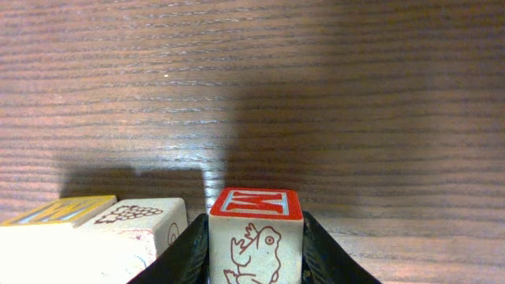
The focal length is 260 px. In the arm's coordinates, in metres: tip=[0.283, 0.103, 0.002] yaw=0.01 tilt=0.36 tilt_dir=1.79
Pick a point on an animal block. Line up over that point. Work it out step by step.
Animal block: pixel (256, 217)
Where the gripper would land: (249, 234)
Offset right in the image ≈ 0.003 m
Offset up in the image ≈ 0.011 m
Image right, in the arm's axes = (cos(yaw), sin(yaw)) = (cos(0.01), sin(0.01)) = (1.000, 0.010)
Image up, in the arm's axes = (-sin(yaw), cos(yaw)) = (-0.010, 1.000)
Move = offset right · image right + offset up · image up = 0.003 · (1.000, 0.010) + 0.011 · (-0.010, 1.000) = (0.003, 0.011) m
New position = tip + move = (0.283, 0.103) + (0.003, 0.011) = (0.286, 0.114) m
Distance to move = √(0.003² + 0.011²) = 0.011 m
Lined up to begin with (within 0.02 m)? 0.011 < 0.02, so yes
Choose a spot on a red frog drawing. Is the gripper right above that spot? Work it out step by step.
Red frog drawing: pixel (255, 259)
Where the gripper would land: (249, 234)
Offset right in the image ≈ 0.003 m
Offset up in the image ≈ -0.001 m
Image right, in the arm's axes = (cos(yaw), sin(yaw)) = (cos(0.01), sin(0.01)) = (1.000, 0.010)
Image up, in the arm's axes = (-sin(yaw), cos(yaw)) = (-0.010, 1.000)
Move = offset right · image right + offset up · image up = 0.003 · (1.000, 0.010) + (-0.001) · (-0.010, 1.000) = (0.003, -0.001) m
New position = tip + move = (0.283, 0.103) + (0.003, -0.001) = (0.286, 0.102) m
Distance to move = √(0.003² + (-0.001)²) = 0.003 m
Lined up (within 0.02 m)? 0.003 < 0.02, so yes
